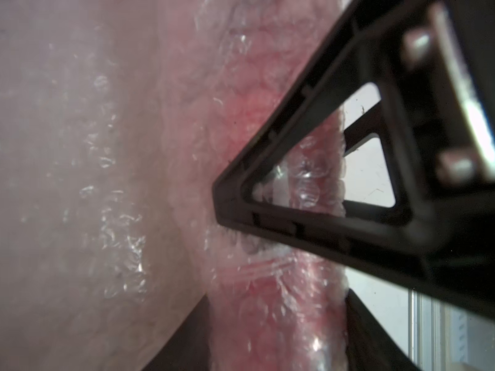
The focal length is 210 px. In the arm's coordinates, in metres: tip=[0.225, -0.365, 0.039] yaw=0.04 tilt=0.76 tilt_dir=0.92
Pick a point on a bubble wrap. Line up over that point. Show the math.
Bubble wrap: at (89, 290)
Spot straight below the gripper: (253, 281)
Gap right in the image ≈ -0.071 m
Gap up in the image ≈ 0.009 m, after correcting for the viewing angle (in raw pixels, the point is below the landing spot)
Image right, in the arm's axes = (cos(yaw), sin(yaw)) = (cos(0.04), sin(0.04)) = (0.999, 0.040)
Image up, in the arm's axes = (-sin(yaw), cos(yaw)) = (-0.040, 0.999)
Move = gap right × image right + gap up × image up = -0.071 × (0.999, 0.040) + 0.009 × (-0.040, 0.999) = (-0.071, 0.006) m
Goal = tip + move = (0.225, -0.365) + (-0.071, 0.006) = (0.154, -0.359) m
Distance to move = √((-0.071)² + 0.006²) = 0.071 m
Lined up already (within 0.02 m)? 0.071 ≥ 0.02, so no
